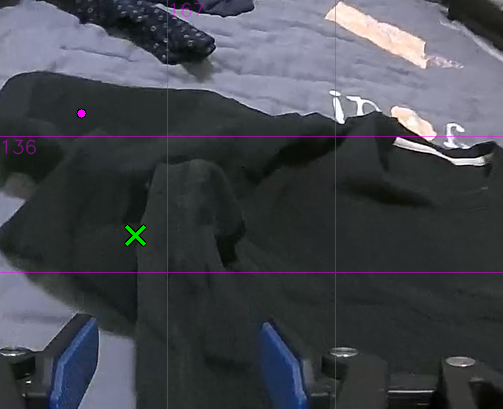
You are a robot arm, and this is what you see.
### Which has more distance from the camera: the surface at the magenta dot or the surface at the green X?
the surface at the magenta dot

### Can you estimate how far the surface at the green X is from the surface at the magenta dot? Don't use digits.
ten centimetres

